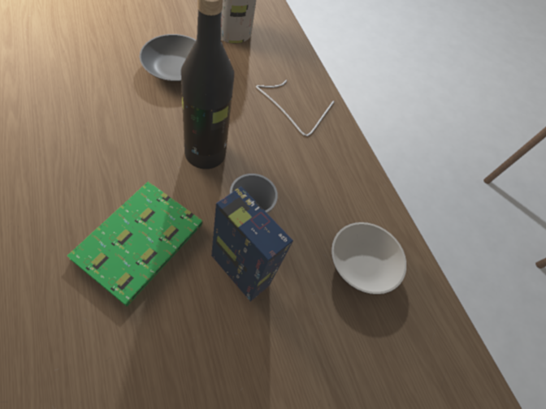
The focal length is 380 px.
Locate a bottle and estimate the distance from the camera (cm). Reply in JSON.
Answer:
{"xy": [206, 91], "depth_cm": 51.8}

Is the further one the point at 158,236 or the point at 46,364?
the point at 158,236

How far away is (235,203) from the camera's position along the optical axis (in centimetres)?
45.8

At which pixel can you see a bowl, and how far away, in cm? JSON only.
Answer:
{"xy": [369, 258], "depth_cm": 64.1}

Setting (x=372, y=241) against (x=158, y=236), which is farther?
(x=372, y=241)

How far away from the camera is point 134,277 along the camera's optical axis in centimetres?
54.5

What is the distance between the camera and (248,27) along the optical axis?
2.732 feet

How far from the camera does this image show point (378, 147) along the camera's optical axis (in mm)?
1682

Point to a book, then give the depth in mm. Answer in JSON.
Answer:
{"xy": [136, 243], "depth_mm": 571}

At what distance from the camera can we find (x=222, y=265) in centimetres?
58.1

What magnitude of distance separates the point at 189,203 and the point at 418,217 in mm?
1138

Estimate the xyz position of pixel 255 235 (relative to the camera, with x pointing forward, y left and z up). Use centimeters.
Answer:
(44.2, 2.1, -3.6)

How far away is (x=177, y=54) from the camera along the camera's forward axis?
2.641ft

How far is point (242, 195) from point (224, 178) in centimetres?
21.6

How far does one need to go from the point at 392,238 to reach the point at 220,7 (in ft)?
1.416

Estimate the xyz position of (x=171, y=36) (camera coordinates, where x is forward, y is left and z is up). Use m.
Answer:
(0.799, 0.216, 0.357)

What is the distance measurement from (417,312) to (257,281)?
10.95 inches

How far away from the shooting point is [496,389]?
57.5cm

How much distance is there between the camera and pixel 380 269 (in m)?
0.634

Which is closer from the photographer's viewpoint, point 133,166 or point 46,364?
point 46,364
